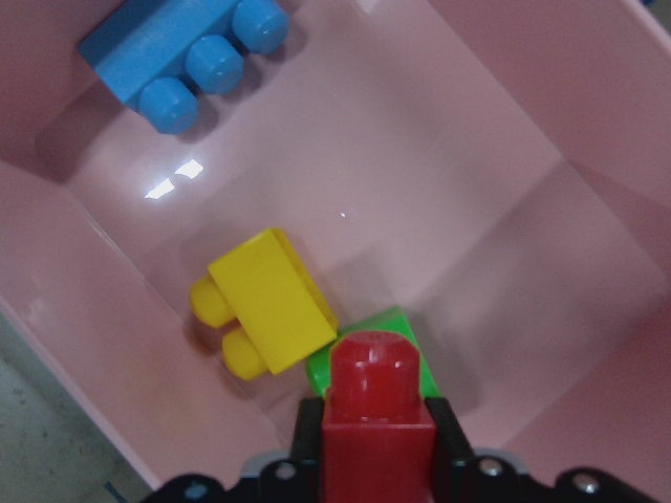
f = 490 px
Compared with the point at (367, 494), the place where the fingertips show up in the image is higher.
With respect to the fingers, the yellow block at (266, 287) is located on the left.
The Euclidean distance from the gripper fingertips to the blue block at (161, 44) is 21 cm.
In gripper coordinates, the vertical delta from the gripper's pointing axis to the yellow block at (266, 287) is 3 cm up.
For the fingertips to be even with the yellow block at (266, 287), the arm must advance 9 cm.
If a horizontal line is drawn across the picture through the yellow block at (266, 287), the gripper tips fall below it.
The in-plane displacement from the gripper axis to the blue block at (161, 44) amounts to 10 cm left and 15 cm up.
